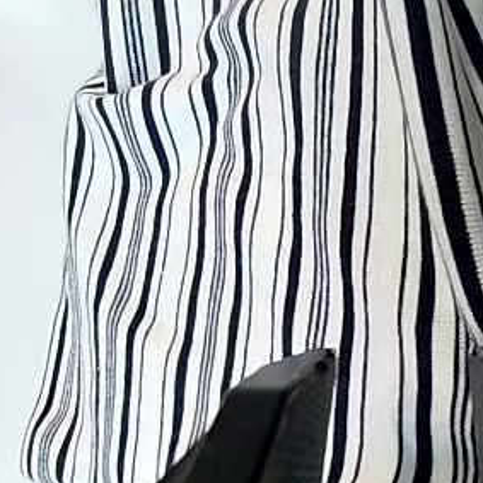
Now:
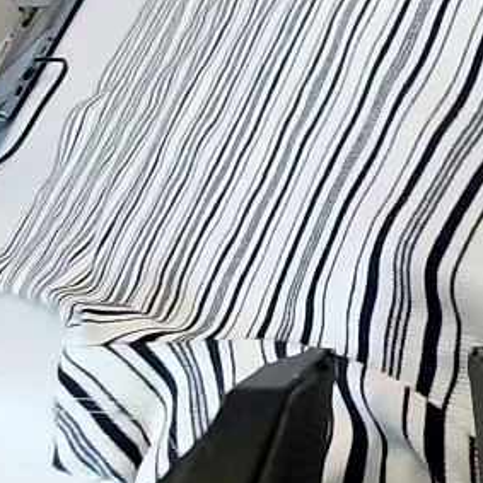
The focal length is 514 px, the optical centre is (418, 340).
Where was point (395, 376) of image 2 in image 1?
moved
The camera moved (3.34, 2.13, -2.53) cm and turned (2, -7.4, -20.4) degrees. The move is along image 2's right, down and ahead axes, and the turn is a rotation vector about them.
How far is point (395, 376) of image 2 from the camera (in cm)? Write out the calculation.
In image 1: it moved, so can't triangulate
Estimated depth ≈ 11.0 cm
